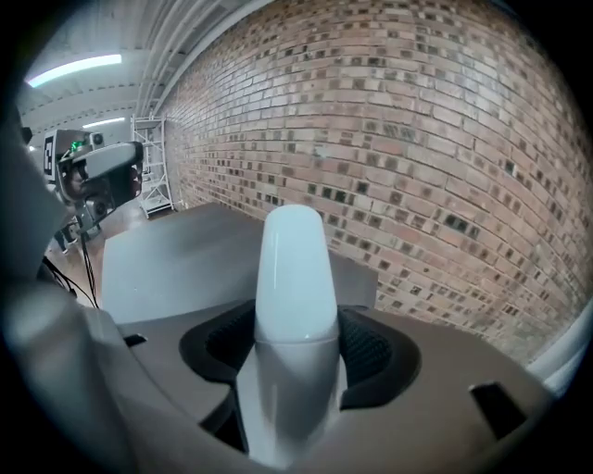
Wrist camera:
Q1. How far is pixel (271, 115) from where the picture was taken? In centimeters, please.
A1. approx. 60.2 centimeters

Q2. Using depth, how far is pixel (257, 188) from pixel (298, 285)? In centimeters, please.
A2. approx. 87.3 centimeters

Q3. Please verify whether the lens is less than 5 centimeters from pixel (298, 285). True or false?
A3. false

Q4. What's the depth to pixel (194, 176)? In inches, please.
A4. approx. 53.4 inches

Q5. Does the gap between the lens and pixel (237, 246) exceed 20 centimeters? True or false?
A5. true

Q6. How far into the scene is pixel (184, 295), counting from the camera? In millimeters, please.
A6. approx. 337 millimeters

